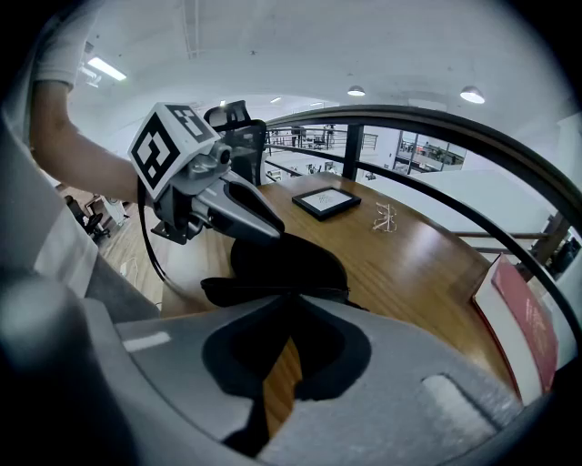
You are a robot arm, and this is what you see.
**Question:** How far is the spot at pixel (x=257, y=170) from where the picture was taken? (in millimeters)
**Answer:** Roughly 835 millimeters.

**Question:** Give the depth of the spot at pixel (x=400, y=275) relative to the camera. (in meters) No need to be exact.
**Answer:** Close to 0.17 meters.

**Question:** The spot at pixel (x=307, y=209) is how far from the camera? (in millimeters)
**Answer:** The spot at pixel (x=307, y=209) sits about 312 millimeters away.

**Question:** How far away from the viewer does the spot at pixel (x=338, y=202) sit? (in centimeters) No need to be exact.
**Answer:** 32 centimeters or so.

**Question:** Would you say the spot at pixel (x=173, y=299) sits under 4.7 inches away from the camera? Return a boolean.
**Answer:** false

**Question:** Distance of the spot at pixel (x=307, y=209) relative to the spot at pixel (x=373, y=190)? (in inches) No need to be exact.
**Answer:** They're about 11 inches apart.

